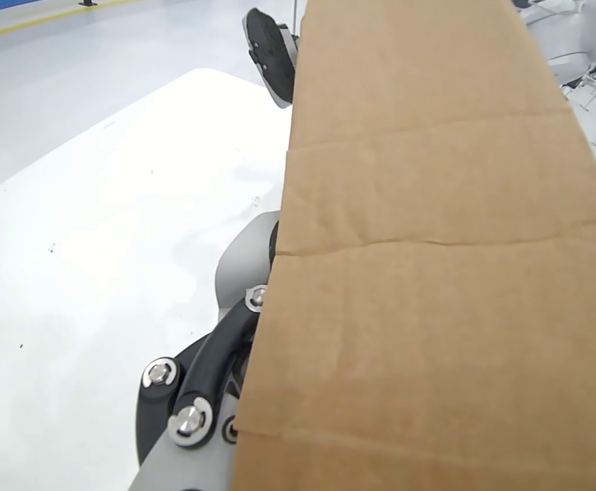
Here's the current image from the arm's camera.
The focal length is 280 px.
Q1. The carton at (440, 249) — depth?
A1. 58 mm

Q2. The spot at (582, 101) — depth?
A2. 4005 mm

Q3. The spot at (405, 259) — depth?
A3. 59 mm

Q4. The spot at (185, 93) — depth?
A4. 583 mm

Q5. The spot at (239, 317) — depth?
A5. 85 mm

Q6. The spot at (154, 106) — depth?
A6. 521 mm

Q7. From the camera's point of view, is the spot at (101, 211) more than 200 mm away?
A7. yes

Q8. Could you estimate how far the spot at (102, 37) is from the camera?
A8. 2123 mm

